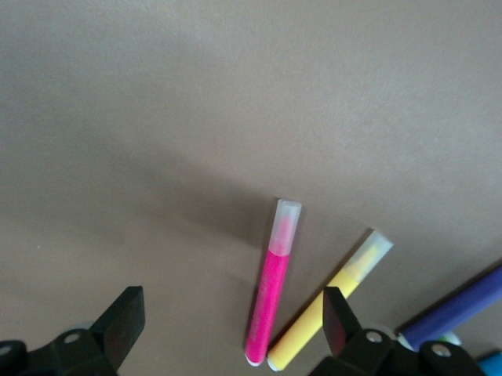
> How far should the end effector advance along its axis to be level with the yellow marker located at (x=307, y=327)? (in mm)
52 millimetres more.
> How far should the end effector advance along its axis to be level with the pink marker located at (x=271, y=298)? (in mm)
45 millimetres more.
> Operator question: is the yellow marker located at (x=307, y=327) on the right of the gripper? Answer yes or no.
Yes
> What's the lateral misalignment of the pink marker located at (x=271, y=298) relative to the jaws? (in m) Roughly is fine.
Maybe 0.02 metres right.
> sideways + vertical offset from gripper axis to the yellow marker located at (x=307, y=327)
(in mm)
You'd move 49 millimetres right and 41 millimetres down.
